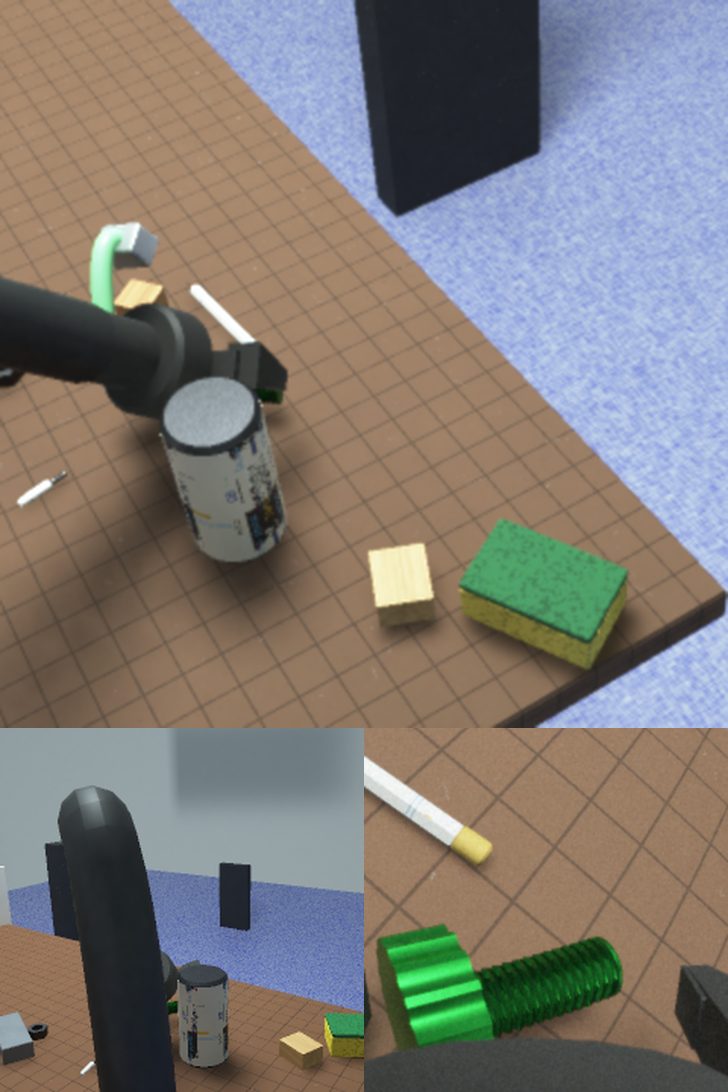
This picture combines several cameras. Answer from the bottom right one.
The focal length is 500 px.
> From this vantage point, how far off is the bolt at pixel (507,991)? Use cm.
12.9 centimeters
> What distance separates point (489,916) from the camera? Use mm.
165 millimeters
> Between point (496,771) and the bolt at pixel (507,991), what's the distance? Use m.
0.089 meters
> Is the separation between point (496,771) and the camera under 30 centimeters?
yes
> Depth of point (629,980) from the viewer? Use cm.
18.0 centimeters
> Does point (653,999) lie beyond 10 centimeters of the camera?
yes
